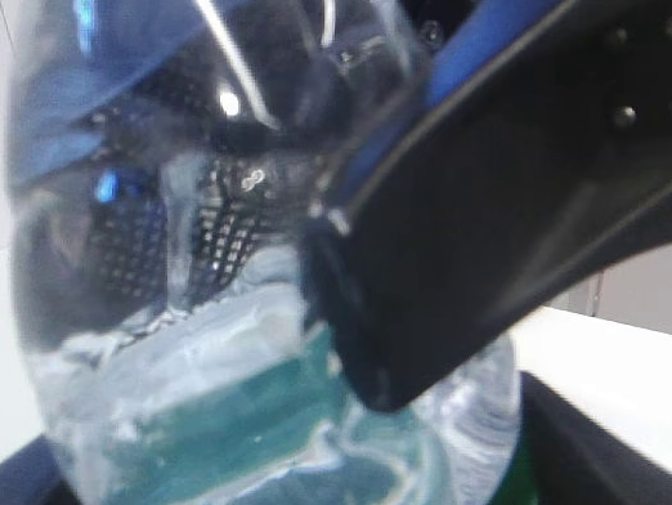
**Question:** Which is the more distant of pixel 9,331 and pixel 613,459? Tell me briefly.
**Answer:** Pixel 9,331.

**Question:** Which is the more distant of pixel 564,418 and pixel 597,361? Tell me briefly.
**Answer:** Pixel 597,361.

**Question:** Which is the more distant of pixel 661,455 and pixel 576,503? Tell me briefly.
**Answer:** Pixel 661,455.

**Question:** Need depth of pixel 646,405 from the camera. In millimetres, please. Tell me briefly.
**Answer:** About 638 millimetres from the camera.

